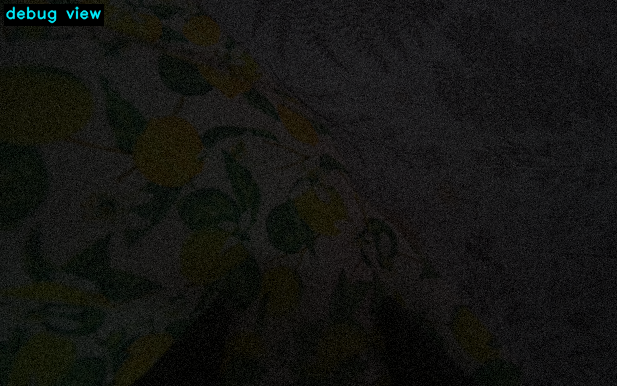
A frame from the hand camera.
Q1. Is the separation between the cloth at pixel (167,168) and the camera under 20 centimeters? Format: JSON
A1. {"value": true}

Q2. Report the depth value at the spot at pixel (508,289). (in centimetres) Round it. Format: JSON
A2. {"value_cm": 13}

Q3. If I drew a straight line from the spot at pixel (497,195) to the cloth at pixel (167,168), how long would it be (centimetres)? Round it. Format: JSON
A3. {"value_cm": 19}

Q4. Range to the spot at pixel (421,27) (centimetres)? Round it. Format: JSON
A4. {"value_cm": 17}

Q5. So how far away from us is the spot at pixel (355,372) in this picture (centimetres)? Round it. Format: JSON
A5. {"value_cm": 9}

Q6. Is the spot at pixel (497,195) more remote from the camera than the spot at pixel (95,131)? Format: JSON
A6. {"value": true}

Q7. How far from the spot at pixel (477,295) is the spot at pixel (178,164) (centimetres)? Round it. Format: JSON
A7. {"value_cm": 17}

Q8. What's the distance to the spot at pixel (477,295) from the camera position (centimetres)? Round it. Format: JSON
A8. {"value_cm": 12}

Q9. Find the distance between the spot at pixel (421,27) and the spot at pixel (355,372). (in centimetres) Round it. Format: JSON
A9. {"value_cm": 22}

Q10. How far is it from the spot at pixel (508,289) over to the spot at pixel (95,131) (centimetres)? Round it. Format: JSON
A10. {"value_cm": 21}

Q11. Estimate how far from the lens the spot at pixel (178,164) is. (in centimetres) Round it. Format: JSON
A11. {"value_cm": 9}

